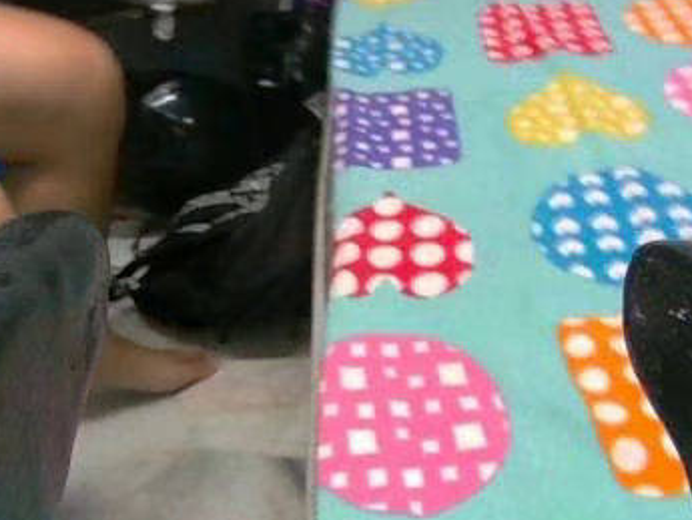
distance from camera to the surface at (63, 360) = 84 millimeters.
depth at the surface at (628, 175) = 659 millimeters.
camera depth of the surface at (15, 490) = 72 millimeters.
